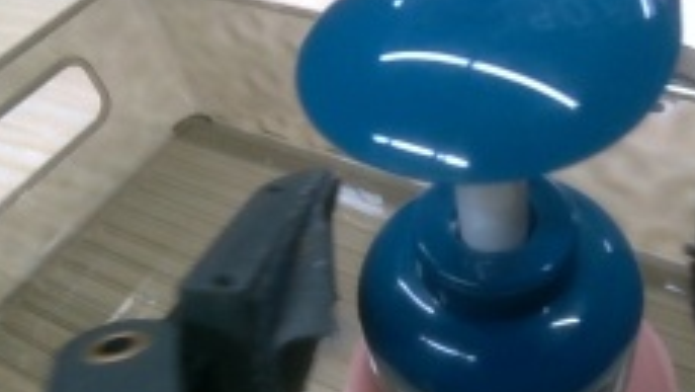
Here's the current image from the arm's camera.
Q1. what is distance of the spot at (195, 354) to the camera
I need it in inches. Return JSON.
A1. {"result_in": 3}

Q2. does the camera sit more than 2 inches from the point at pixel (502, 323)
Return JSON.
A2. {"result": true}

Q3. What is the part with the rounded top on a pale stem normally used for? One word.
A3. Dispensing

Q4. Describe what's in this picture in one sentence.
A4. A bottle with a glossy blue pump top and a pinkish body stands in a beige tray or basket with a ridged bottom, next to a dark gripper finger.

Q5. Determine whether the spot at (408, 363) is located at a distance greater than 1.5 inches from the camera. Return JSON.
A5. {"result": true}

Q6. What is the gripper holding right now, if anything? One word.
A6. Nothing

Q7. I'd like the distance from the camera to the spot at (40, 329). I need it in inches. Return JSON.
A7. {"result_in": 11}

